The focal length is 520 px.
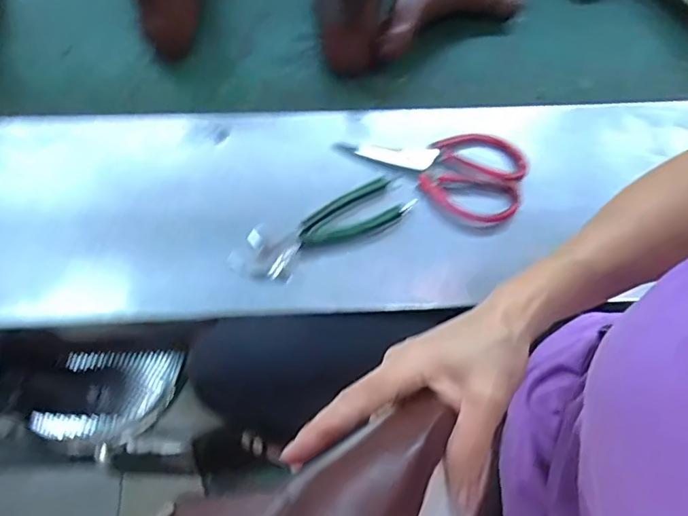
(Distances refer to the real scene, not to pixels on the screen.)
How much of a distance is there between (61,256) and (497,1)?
0.583 meters

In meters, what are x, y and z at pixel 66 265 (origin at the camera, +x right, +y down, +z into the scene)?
(-0.278, 0.007, 0.524)

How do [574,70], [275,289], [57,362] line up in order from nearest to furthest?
[275,289] → [574,70] → [57,362]

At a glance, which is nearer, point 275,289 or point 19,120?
point 275,289

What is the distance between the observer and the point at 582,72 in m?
0.654

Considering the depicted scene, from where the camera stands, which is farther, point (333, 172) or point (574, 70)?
point (574, 70)

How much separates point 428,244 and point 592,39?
0.370 metres

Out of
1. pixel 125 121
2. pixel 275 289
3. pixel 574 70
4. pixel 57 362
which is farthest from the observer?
pixel 57 362

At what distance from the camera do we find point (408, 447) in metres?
0.283

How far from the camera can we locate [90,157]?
22.05 inches

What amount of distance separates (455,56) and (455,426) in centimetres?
50.2

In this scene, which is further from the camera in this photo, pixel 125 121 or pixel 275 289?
pixel 125 121

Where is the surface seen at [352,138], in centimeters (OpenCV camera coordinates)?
(0.9, -13.2, 57.8)

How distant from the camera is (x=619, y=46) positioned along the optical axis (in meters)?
0.655

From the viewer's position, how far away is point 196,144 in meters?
0.569

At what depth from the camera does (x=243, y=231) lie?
0.537 meters

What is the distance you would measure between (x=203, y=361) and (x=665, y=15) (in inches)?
27.39

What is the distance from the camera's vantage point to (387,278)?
1.739 ft

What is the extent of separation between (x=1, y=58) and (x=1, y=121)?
123mm

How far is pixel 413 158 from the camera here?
0.570 metres

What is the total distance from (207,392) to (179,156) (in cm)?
25.2

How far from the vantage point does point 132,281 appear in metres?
0.521

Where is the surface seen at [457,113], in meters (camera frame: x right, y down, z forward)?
(0.128, -0.163, 0.587)
